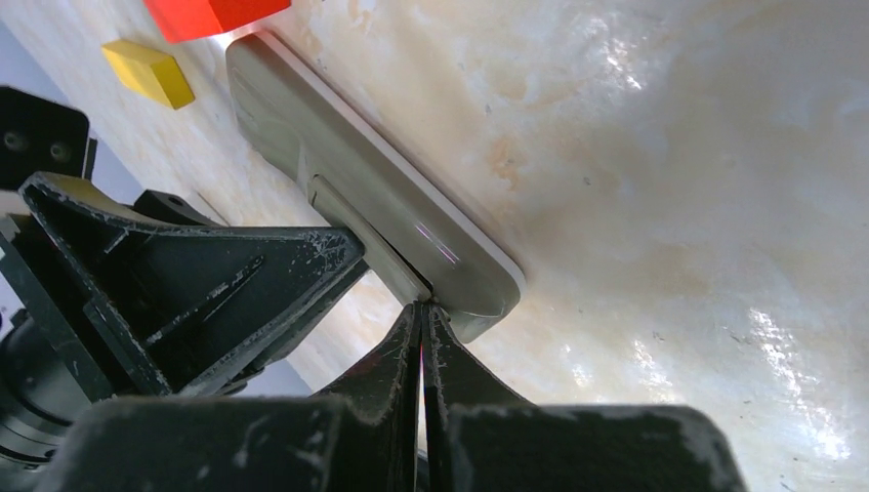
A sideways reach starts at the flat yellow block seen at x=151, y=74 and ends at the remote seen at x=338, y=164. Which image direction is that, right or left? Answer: Right.
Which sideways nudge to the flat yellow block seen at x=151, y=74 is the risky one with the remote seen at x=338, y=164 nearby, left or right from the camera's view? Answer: Right.
